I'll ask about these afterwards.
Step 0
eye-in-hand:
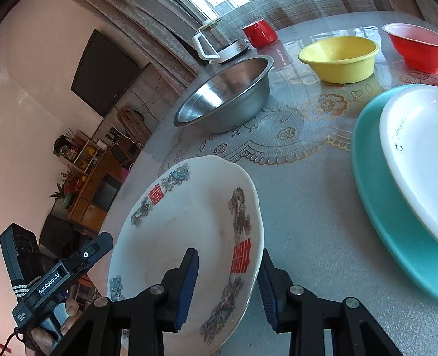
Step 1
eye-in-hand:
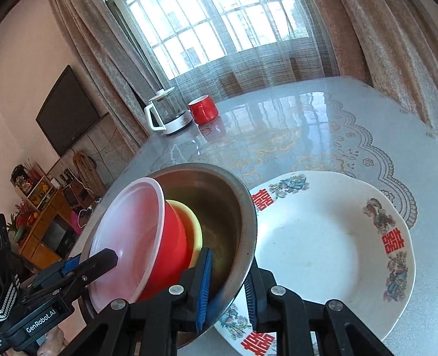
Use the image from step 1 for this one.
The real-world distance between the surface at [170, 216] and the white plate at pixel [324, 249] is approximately 154 mm.
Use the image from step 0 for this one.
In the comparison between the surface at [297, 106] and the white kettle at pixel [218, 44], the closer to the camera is the surface at [297, 106].
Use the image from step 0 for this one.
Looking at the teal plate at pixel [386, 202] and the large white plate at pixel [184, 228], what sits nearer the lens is the teal plate.
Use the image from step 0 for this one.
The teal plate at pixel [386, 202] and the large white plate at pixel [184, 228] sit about 181 mm from each other.
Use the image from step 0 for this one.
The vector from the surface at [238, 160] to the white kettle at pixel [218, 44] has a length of 567 mm.
